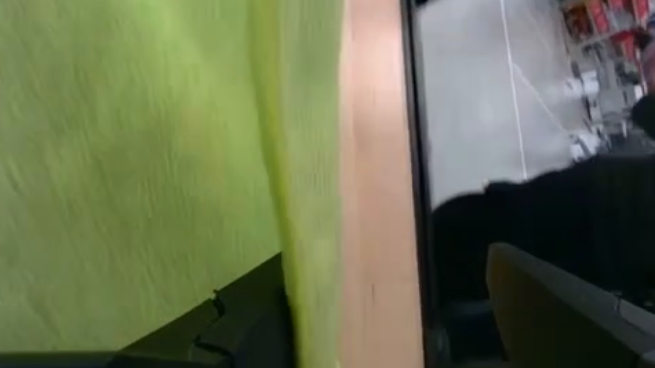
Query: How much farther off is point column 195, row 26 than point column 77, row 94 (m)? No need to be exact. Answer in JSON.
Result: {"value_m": 0.03}
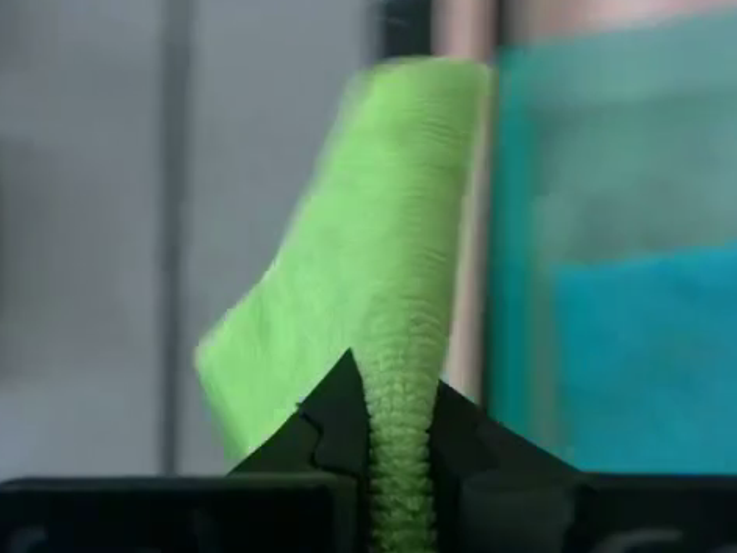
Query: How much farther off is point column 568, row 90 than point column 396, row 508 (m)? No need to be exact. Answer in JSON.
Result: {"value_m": 0.22}
